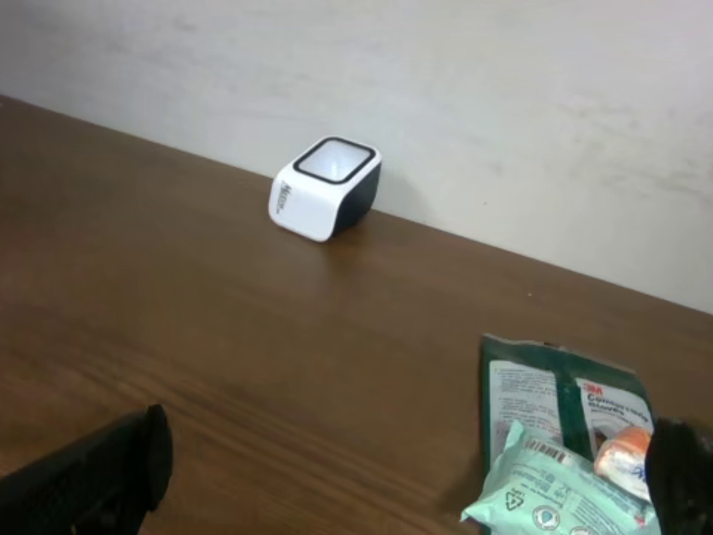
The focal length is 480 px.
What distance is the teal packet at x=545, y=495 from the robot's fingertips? 19.3cm
